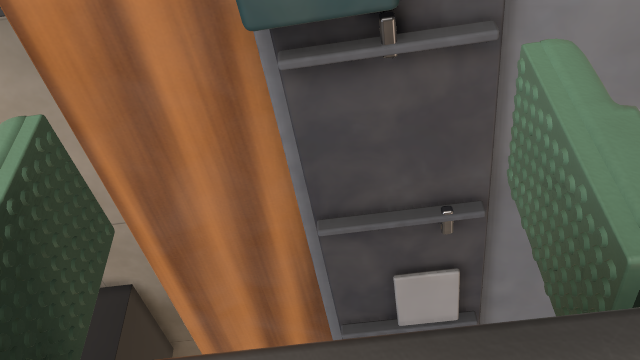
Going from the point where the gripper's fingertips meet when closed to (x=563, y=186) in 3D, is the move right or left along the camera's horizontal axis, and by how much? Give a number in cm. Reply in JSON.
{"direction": "right", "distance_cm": 4.7}

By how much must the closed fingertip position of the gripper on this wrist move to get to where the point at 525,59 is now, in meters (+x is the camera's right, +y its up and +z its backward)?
(0.045, 0.016, 0.019)

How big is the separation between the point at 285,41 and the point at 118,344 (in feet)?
4.880

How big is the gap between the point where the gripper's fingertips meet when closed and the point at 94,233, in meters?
0.050

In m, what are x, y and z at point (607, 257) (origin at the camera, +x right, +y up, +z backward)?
(0.040, -0.011, -0.084)

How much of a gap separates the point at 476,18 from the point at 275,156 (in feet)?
0.515

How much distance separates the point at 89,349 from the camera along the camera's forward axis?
5.273 feet

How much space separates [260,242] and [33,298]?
0.350m

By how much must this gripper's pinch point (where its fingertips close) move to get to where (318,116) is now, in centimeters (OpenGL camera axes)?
(0.5, 3.0, -21.6)

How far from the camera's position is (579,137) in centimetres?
9.4

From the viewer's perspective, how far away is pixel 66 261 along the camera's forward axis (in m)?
0.123

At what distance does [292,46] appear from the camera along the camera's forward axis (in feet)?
1.029

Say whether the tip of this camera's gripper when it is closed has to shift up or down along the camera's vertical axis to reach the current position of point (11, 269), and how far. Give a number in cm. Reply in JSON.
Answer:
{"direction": "down", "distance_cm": 2.3}

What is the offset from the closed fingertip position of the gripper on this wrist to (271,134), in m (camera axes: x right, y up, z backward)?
(-0.025, 0.022, -0.251)

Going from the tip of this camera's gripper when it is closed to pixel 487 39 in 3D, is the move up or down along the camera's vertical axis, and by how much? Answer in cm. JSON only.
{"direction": "up", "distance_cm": 6.4}

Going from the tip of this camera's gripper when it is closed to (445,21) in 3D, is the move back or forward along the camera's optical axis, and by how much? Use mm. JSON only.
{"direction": "forward", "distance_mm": 175}

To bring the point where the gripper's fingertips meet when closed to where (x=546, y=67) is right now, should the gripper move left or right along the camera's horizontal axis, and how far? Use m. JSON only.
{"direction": "right", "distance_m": 0.047}

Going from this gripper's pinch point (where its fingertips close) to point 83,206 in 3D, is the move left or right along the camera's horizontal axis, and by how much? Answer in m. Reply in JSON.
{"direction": "left", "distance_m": 0.046}

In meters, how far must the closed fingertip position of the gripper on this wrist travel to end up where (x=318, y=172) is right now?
0.249

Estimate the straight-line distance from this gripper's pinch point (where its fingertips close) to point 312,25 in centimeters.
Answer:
18.8
